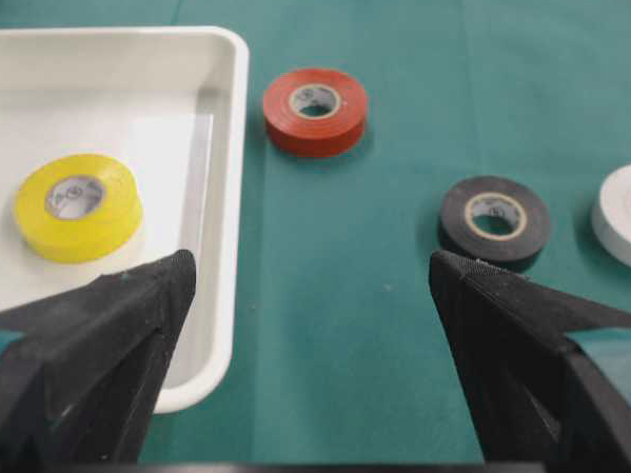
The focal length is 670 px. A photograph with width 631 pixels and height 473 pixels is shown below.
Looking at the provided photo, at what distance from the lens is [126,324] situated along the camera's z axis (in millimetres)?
123

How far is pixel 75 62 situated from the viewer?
49.3cm

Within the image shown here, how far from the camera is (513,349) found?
0.110m

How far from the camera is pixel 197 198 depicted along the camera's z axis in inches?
17.49

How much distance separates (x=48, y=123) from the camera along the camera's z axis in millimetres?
484

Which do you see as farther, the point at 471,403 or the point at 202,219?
the point at 202,219

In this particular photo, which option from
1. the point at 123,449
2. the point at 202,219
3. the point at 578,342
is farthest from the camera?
the point at 202,219

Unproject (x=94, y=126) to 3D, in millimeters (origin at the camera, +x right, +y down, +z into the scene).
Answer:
(-161, -80, 483)

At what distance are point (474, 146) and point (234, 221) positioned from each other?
0.628 ft

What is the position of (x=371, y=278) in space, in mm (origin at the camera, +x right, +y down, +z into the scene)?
(34, 26, 409)

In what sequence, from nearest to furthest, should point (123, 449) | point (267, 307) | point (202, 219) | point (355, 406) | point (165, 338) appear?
point (123, 449)
point (165, 338)
point (355, 406)
point (267, 307)
point (202, 219)

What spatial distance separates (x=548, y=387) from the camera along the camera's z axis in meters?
0.097

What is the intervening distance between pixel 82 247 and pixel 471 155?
266 millimetres

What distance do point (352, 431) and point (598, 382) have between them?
0.276 meters

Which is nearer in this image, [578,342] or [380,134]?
[578,342]

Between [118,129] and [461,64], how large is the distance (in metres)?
0.268

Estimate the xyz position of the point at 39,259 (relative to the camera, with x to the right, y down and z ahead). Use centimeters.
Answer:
(-17.1, 1.4, 41.3)

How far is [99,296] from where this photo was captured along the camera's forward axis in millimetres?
123

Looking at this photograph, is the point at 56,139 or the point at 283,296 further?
the point at 56,139

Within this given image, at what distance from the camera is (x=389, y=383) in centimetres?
36.8

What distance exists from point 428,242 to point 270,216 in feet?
0.338

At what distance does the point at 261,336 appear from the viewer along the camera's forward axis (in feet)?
1.260

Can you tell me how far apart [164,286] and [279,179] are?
31.8 centimetres
